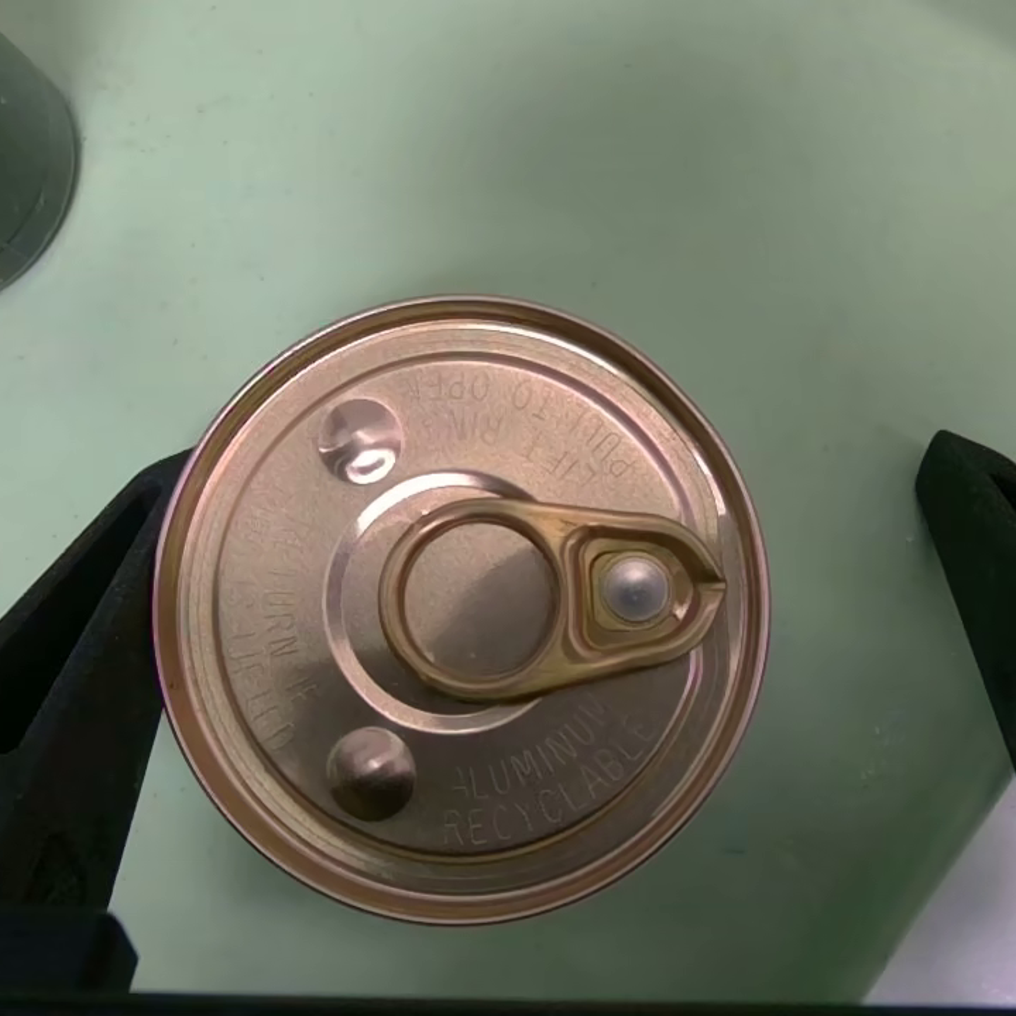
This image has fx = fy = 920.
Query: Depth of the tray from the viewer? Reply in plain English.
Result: The camera sees the tray at a depth of 11.8 cm.
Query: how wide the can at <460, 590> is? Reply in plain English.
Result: Width-wise, the can at <460, 590> comes in at 5.8 cm.
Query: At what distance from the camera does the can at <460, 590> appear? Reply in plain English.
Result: The can at <460, 590> sits 8.3 cm from the camera.
